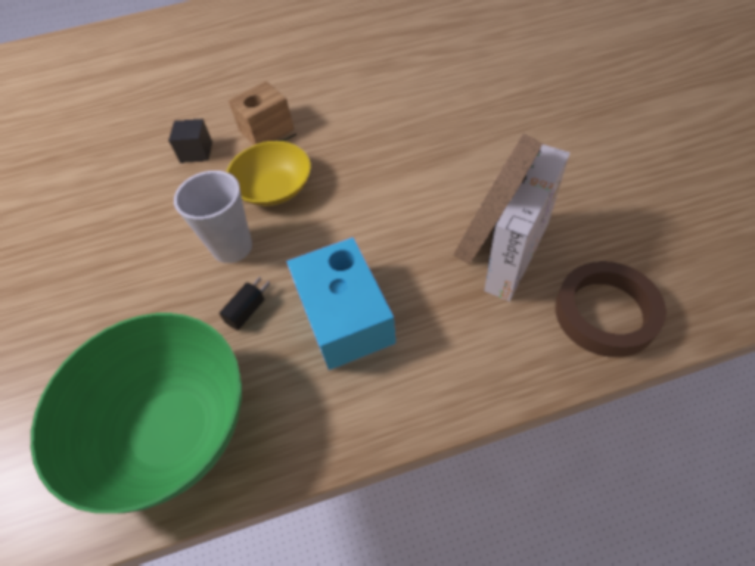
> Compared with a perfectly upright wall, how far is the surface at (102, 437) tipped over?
49°
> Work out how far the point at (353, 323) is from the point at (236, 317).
5.5 in
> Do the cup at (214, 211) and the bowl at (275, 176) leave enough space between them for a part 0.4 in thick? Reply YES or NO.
YES
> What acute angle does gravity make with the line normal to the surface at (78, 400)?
61°
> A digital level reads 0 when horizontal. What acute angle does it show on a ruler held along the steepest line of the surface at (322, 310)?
0°
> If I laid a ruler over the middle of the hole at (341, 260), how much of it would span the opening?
1.1 in
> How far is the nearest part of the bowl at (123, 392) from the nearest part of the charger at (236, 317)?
1.6 in
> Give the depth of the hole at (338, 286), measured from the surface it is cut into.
0.3 in
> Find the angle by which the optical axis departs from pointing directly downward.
34°
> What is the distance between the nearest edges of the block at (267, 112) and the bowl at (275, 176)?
1.1 in
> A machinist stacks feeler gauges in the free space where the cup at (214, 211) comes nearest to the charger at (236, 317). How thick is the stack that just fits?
1.9 in
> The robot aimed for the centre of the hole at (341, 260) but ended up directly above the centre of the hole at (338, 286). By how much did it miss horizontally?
1.3 in
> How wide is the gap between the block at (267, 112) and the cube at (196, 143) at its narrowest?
1.6 in
